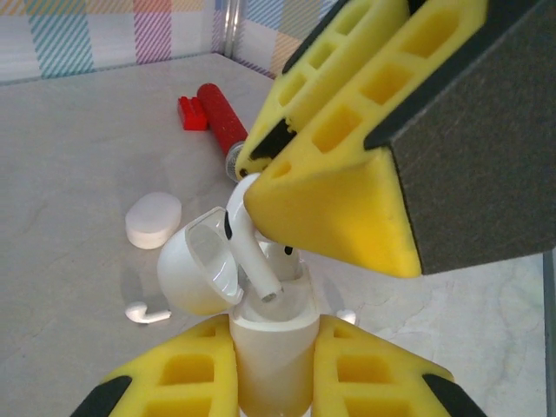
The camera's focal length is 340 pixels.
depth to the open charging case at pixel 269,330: 6.9 cm
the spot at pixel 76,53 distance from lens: 54.7 cm
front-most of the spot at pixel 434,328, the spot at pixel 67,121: the spot at pixel 434,328
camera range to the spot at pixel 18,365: 21.4 cm
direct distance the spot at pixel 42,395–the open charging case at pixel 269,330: 21.3 cm
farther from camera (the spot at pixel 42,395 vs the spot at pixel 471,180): the spot at pixel 42,395
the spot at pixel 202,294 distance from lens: 7.0 cm
